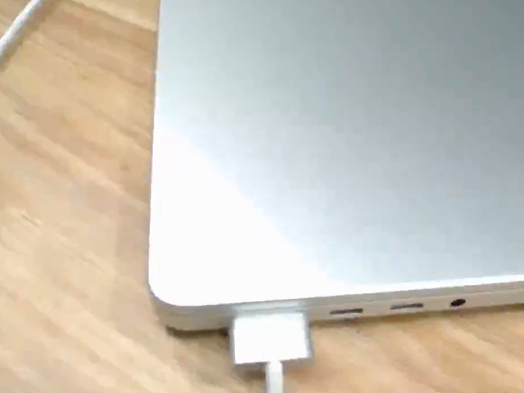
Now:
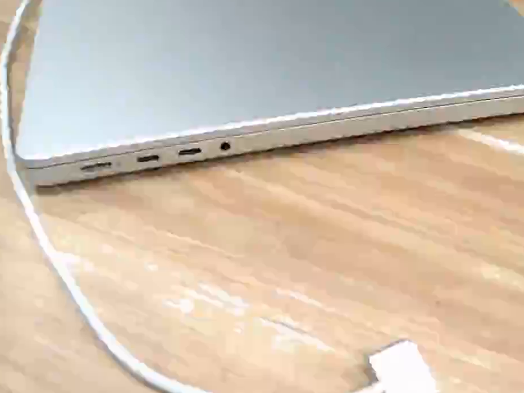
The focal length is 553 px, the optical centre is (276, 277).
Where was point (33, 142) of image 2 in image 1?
[175, 265]
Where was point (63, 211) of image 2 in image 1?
[213, 372]
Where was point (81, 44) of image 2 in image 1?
[227, 82]
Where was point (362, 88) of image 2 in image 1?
out of view
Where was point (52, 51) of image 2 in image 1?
[184, 87]
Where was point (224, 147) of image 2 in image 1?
[456, 303]
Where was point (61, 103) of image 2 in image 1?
[209, 191]
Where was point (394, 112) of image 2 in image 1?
out of view
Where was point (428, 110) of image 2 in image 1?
out of view
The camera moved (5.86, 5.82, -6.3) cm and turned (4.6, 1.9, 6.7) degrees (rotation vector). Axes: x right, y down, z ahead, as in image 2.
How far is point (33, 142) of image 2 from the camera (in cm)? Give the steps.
Same point in image 1: (175, 265)
Lens distortion: too large to triangulate
Depth by eye: about 19.0 cm
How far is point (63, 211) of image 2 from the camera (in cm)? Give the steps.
Same point in image 1: (213, 372)
Lens distortion: small
With the camera's turn undone = (213, 372) rotated by (-4.6, -1.9, -6.7) degrees = (208, 427)
Shift in y = 427 - 211 = 216 px
Pixels from centre = 427 - 277 = 150 px
Depth = (focal length * move down - pixels from centre * move ahead) / shift = (553 * 5.82 - 150 * (-6.3)) / 216 = (3218.46 - (-945)) / 216 = 4163.46 / 216 = 19.3 cm
